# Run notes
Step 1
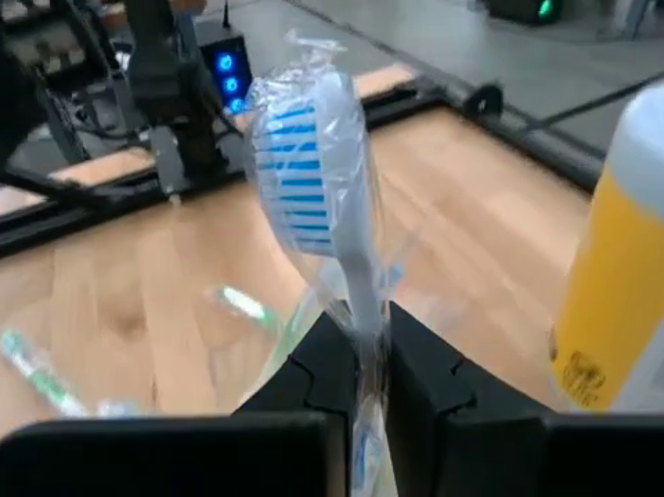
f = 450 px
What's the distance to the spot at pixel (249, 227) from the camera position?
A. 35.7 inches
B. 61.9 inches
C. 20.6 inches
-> C
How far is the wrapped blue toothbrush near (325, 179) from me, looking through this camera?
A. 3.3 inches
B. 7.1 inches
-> A
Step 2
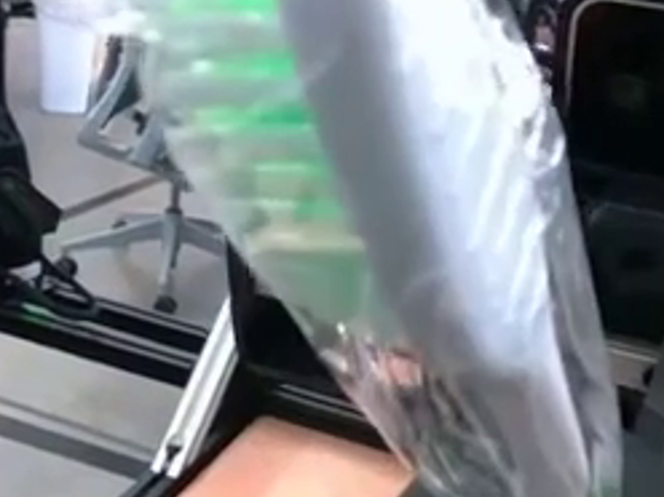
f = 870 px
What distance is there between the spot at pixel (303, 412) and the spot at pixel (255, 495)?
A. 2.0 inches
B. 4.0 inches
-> B
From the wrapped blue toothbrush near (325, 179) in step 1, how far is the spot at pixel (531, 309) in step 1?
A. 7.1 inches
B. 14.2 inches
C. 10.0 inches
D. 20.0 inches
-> B
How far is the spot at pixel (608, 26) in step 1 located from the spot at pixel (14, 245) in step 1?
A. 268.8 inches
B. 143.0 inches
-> B
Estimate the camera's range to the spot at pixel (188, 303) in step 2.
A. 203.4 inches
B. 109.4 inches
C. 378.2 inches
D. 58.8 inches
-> B
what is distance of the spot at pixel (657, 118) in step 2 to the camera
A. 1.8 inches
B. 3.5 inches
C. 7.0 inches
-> C
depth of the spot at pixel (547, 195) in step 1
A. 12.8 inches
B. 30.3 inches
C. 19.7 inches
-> C
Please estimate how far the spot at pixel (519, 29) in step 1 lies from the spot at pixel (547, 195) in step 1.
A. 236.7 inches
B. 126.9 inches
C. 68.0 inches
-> B
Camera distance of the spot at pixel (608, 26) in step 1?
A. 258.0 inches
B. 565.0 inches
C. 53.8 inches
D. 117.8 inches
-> D
